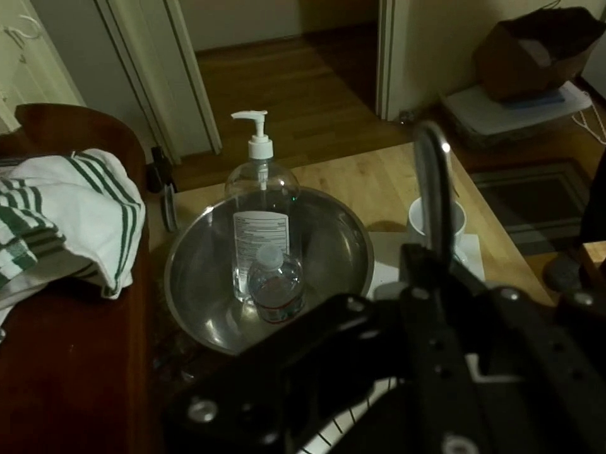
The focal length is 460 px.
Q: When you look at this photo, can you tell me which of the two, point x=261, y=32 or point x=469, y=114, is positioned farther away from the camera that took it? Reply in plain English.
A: Given point x=261, y=32 and point x=469, y=114, the farther one from the lens is point x=261, y=32.
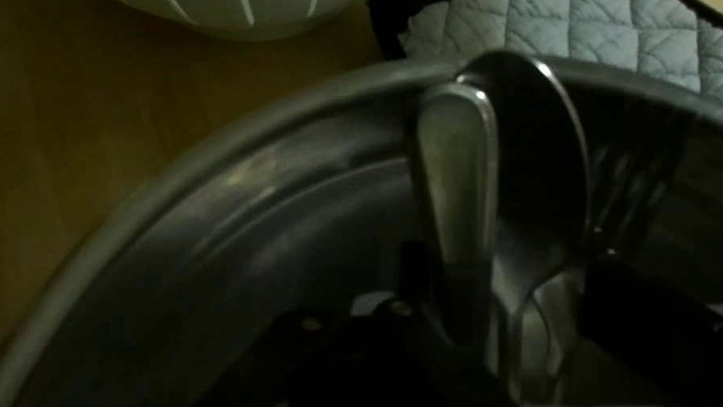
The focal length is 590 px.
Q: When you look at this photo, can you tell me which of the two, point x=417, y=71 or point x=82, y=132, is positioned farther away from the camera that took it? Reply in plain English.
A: Given point x=417, y=71 and point x=82, y=132, the farther one from the lens is point x=82, y=132.
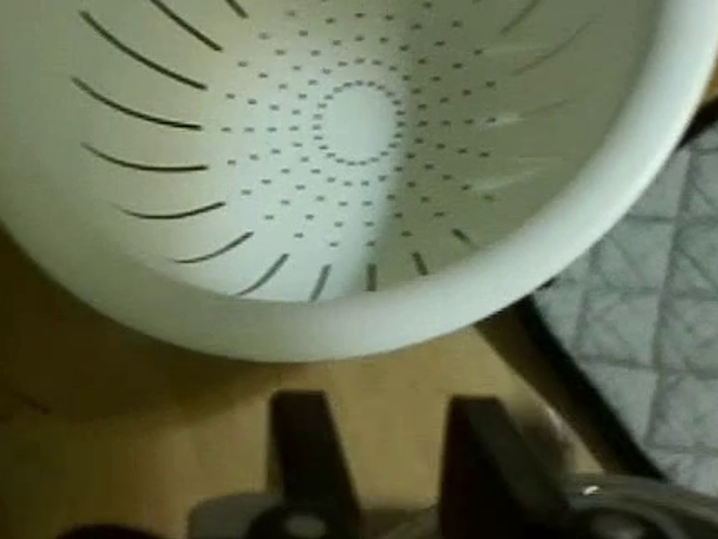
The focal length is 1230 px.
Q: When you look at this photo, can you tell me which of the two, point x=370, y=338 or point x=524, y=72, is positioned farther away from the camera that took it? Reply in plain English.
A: Given point x=370, y=338 and point x=524, y=72, the farther one from the lens is point x=524, y=72.
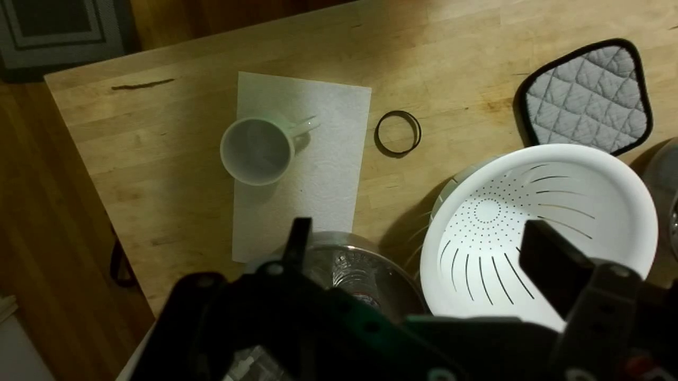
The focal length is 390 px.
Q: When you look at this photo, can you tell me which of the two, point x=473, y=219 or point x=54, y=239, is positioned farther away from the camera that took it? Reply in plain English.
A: Given point x=473, y=219 and point x=54, y=239, the farther one from the lens is point x=54, y=239.
